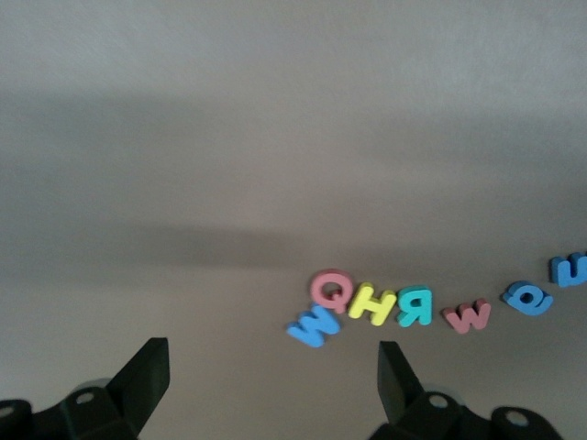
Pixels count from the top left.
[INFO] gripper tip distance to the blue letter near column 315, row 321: 13 cm
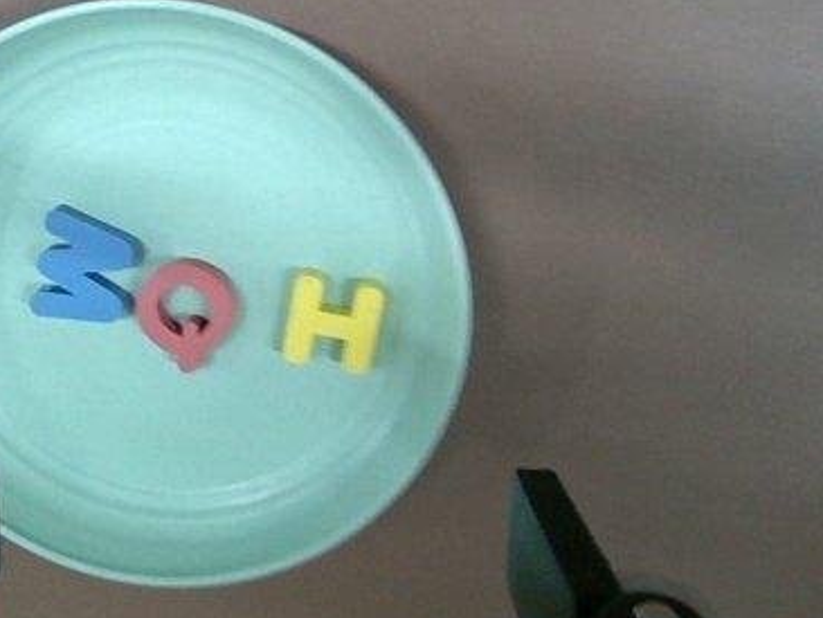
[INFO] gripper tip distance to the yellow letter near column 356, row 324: 13 cm
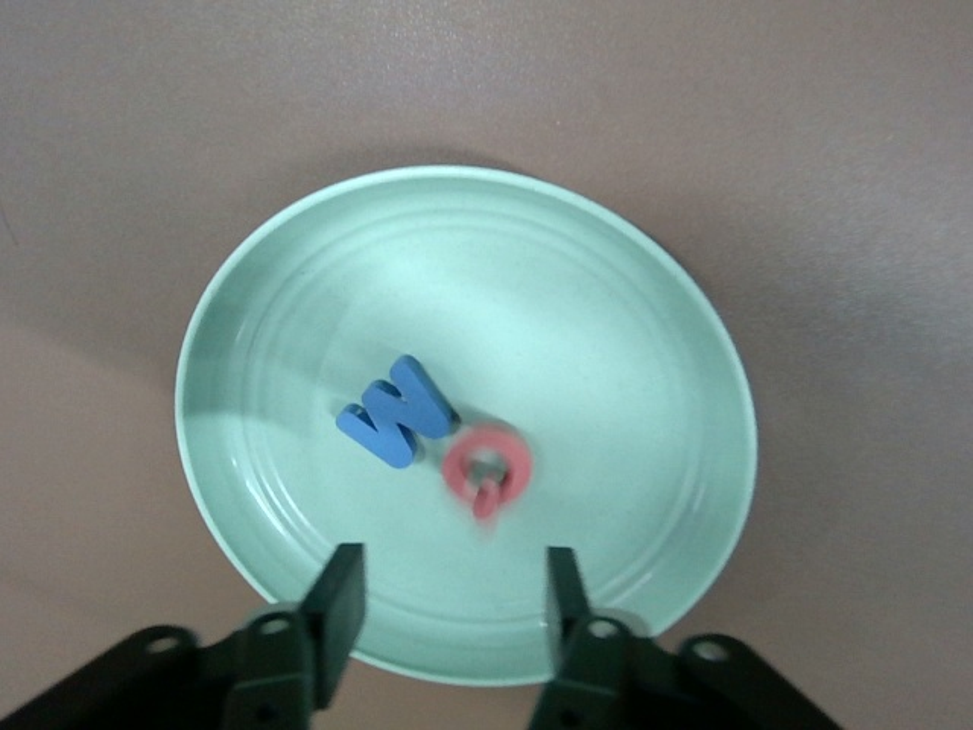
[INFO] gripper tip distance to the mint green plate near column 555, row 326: 9 cm
